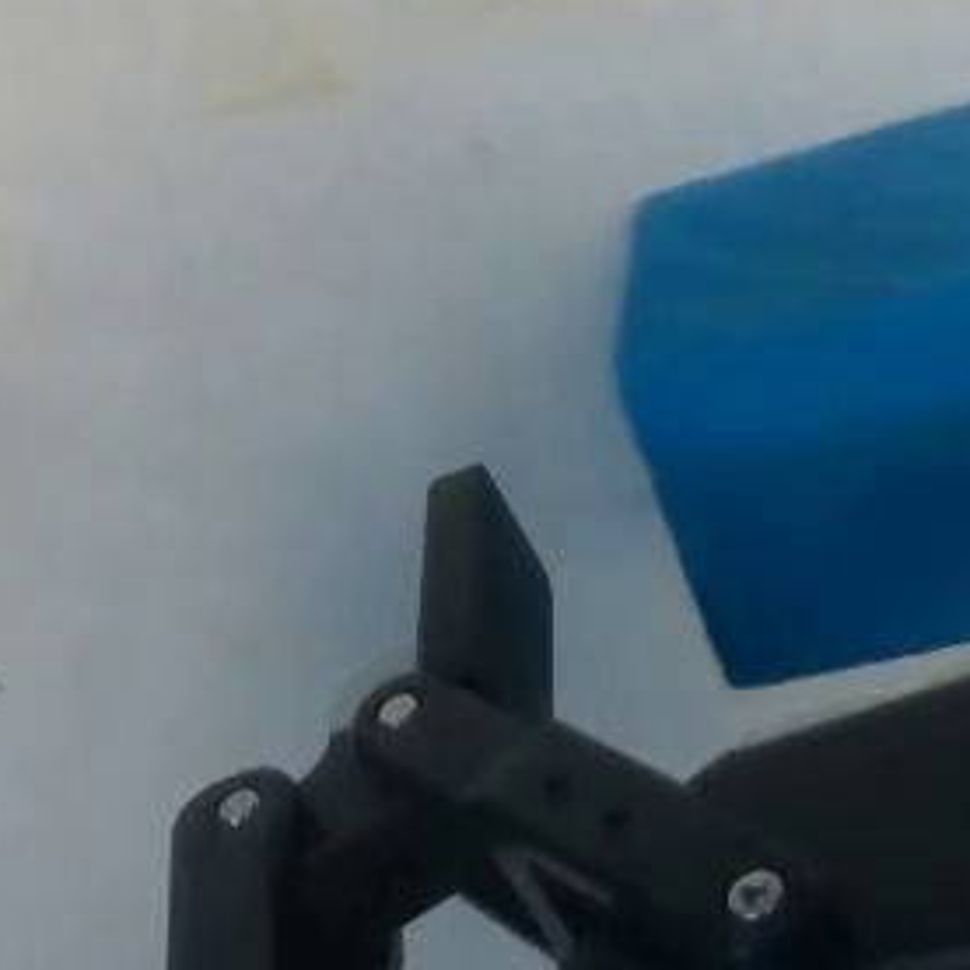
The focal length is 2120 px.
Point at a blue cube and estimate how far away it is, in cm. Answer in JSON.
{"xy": [856, 386], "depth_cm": 24.3}
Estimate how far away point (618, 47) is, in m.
0.28
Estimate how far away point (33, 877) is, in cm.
36.9
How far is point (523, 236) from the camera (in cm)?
29.2
